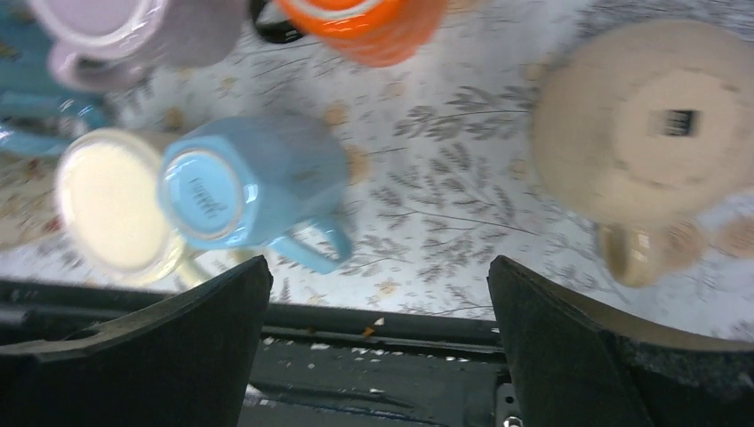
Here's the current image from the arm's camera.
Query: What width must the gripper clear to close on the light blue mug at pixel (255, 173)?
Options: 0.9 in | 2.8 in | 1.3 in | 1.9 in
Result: 2.8 in
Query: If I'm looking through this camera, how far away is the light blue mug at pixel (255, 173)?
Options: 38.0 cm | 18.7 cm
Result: 18.7 cm
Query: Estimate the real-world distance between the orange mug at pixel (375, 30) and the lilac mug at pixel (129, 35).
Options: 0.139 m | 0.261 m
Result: 0.139 m
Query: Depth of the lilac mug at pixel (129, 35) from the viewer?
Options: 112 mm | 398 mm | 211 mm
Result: 211 mm
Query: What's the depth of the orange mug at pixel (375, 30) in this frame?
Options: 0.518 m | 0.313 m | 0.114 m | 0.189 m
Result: 0.189 m
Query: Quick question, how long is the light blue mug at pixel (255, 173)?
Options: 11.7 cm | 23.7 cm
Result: 11.7 cm
